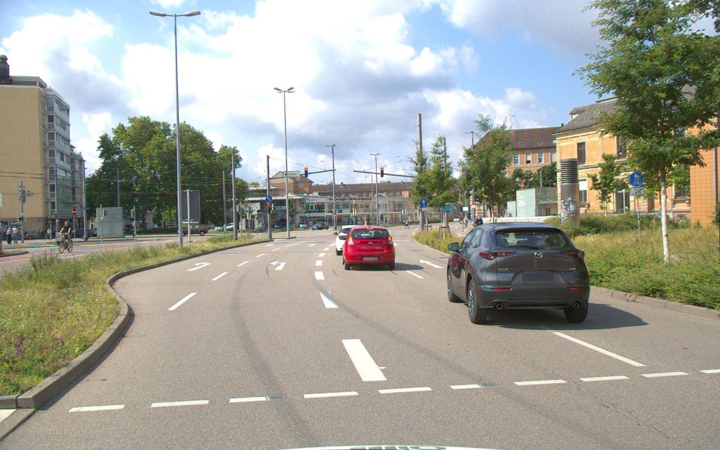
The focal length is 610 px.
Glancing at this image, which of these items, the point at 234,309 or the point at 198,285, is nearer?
the point at 234,309

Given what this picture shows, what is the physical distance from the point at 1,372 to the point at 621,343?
7195 mm

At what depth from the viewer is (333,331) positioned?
8.76 meters

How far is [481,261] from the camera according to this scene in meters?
8.67

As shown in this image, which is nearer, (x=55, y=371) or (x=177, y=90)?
(x=55, y=371)

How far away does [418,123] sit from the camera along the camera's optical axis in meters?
55.4

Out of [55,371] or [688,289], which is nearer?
[55,371]

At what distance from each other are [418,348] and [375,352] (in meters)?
0.55

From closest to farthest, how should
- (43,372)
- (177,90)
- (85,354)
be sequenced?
1. (43,372)
2. (85,354)
3. (177,90)

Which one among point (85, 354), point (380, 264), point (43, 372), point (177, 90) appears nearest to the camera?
point (43, 372)

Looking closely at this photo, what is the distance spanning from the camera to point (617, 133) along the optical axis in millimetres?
12662

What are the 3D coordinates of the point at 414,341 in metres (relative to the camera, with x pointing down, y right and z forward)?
(1.52, 0.65, 8.03)

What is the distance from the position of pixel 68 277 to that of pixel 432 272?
413 inches

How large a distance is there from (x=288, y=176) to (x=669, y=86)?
147ft

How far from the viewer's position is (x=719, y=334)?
26.9 ft

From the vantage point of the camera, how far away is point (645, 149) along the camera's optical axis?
11.6 meters

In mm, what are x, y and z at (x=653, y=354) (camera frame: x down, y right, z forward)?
(1479, 3367, 7079)

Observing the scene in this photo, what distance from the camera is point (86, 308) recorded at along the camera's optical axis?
1031 centimetres

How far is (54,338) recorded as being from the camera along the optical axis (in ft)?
23.6

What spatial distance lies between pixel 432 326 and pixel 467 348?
5.42 ft

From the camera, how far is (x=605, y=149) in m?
67.6

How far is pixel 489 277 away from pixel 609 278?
5955mm

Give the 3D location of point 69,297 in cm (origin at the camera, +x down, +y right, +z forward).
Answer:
(151, -614, 1252)
